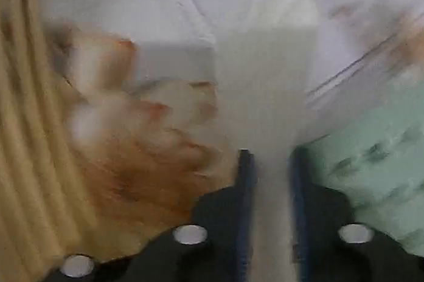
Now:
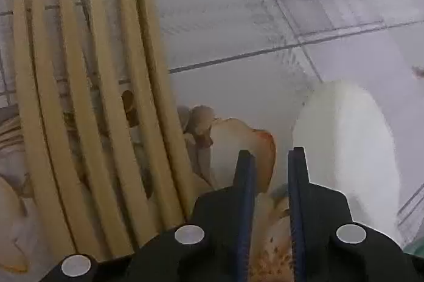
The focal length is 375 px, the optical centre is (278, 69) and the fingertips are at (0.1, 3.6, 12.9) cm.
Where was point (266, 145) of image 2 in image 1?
[128, 53]
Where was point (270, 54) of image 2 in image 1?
out of view
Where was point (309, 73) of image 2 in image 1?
out of view
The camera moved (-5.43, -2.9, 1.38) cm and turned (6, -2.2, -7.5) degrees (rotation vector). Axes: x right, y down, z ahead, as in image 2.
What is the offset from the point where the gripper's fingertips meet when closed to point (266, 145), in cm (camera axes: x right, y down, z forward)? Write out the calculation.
Same point in image 1: (128, 53)
Lens distortion: too large to triangulate
Depth ~ 14.0 cm
Right of the camera = (x - centre x) * depth / focal length = (266 - 278) * 14.0 / 375 = -0.4 cm
Down from the camera = (y - centre y) * depth / focal length = (145 - 69) * 14.0 / 375 = 2.8 cm
Offset = (right, down, depth) - fingertips = (-0.4, 2.8, 14.0) - (0.1, 3.6, 12.9) = (-0.5, -0.8, 1.1) cm
Between the fingers? maybe
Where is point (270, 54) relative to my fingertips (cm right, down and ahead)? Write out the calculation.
Same point in image 1: out of view, so can't triangulate
Depth ~ 16.8 cm
Right of the camera = (x - centre x) * depth / focal length = (270 - 278) * 16.8 / 375 = -0.4 cm
Down from the camera = (y - centre y) * depth / focal length = (54 - 69) * 16.8 / 375 = -0.7 cm
Offset = (right, down, depth) - fingertips = (-0.4, -0.7, 16.8) - (0.1, 3.6, 12.9) = (-0.5, -4.3, 3.9) cm
Between the fingers? no
